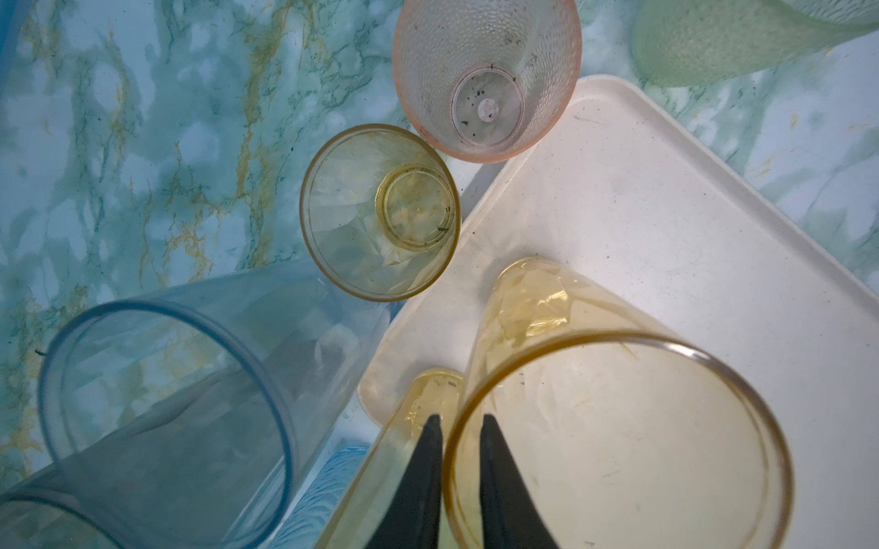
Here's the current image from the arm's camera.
Input: Find the left/right offset of the tray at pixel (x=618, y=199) relative to the tips of the gripper.
Output: 10.3 centimeters to the right
Input: How far vertically does the tray sit from the gripper's forward line, in the gripper's own frame?
Output: 2.9 centimeters up
Input: What's the forward offset of the tray from the fingertips along the tool axis?
Output: 12.7 centimeters
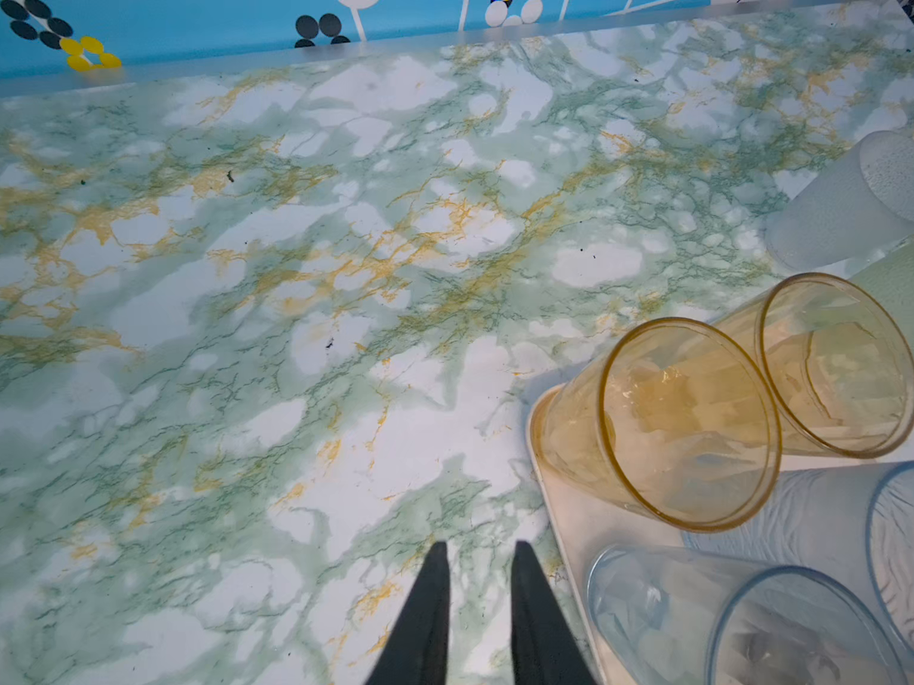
Input: Find the left/right offset of the tall amber tumbler at pixel (x=869, y=394) relative to the tips of the gripper.
Output: 20.1 centimeters to the right
Input: How far vertically does the frosted tumbler at pixel (x=877, y=195) sit from the gripper's forward line, in the gripper's own frame?
Output: 4.0 centimeters up
Input: What's the forward offset of the tall amber tumbler at pixel (x=869, y=394) from the fingertips along the tool axis?
Output: 10.6 centimeters
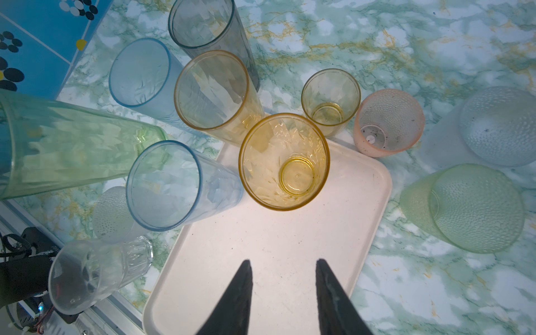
Input: Find the left/right offset of the short frosted tumbler at pixel (x=464, y=204) relative to the tips of the gripper.
Output: 17.1 centimeters to the right
Input: How far vertically does the pale blue tumbler at pixel (x=146, y=69) sit from the gripper's forward line, in the gripper's own frame?
Output: 7.9 centimeters up
Input: What's the forward offset of the pale blue tumbler at pixel (x=146, y=69) from the fingertips along the tool axis?
Output: 21.7 centimeters
